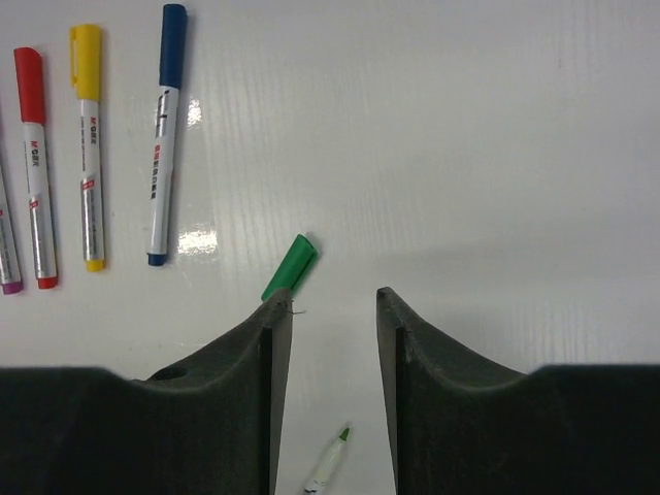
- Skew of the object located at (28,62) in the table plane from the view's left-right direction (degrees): 90
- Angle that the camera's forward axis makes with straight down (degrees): 14
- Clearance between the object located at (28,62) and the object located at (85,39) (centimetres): 2.7
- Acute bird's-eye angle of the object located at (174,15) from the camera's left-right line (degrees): 82
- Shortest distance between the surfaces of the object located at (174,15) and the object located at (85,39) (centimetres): 3.3
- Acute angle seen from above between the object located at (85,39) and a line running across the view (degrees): 87
